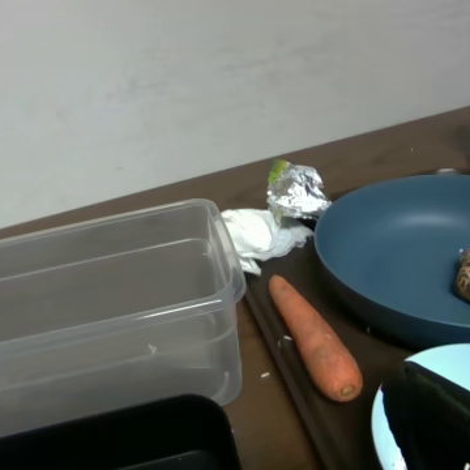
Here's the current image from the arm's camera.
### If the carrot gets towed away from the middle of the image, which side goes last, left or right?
left

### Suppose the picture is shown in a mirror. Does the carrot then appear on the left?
yes

